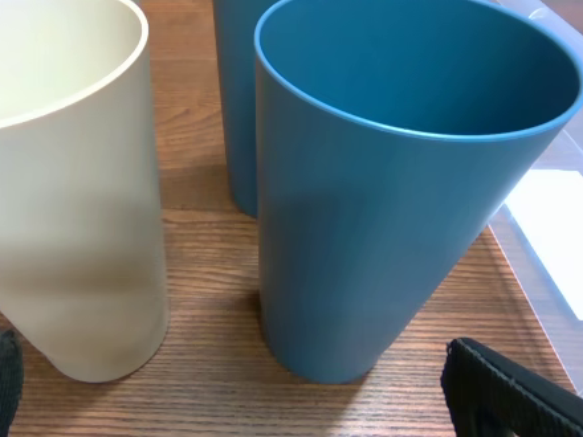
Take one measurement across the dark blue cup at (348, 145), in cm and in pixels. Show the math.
Actual size ≈ 8.2 cm
Edges: (257, 72), (470, 242)
Apparent size = √((470 - 257)² + (242 - 72)²) = 273 px
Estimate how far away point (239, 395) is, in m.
0.214
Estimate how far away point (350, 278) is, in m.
0.143
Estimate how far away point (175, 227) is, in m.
0.290
